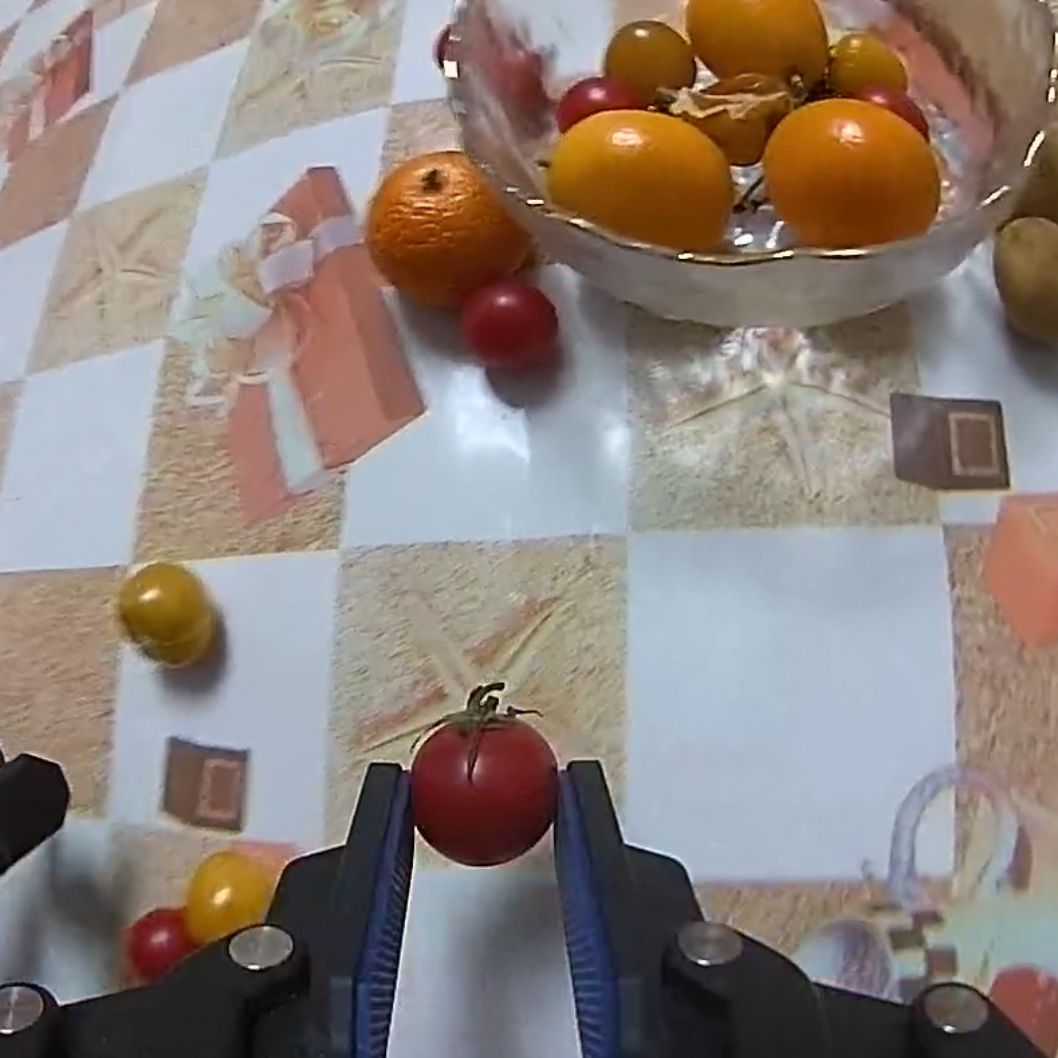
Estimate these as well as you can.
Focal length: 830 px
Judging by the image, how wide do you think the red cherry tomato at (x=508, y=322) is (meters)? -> 0.021 metres.
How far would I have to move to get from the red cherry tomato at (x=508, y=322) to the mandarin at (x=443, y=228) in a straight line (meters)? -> 0.025 metres.
